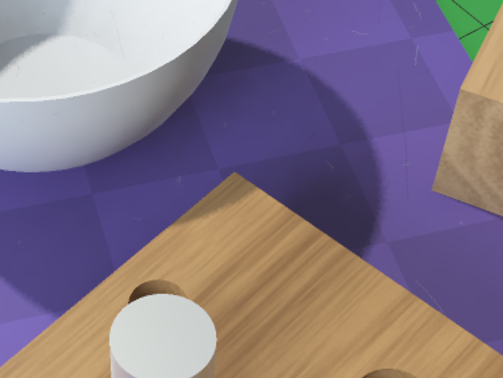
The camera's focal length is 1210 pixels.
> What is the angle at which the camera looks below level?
49 degrees
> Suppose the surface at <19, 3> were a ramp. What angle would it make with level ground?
46 degrees
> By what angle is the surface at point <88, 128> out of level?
79 degrees
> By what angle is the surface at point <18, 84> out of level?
0 degrees
